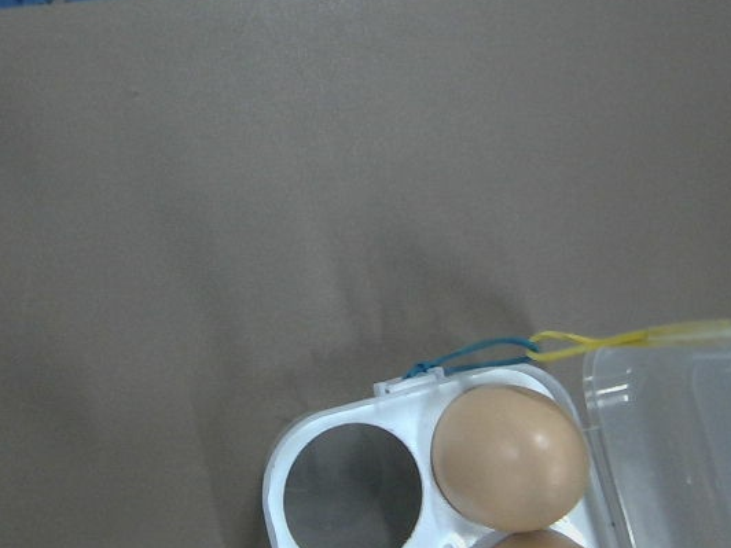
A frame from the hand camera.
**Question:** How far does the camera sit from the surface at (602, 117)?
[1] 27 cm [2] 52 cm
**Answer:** [1] 27 cm

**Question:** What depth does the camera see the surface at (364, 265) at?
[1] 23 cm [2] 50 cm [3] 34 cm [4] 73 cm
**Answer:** [1] 23 cm

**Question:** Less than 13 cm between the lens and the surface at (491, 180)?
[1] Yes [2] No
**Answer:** [2] No

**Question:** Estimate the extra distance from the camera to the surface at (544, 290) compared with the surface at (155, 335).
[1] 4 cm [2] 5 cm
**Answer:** [1] 4 cm

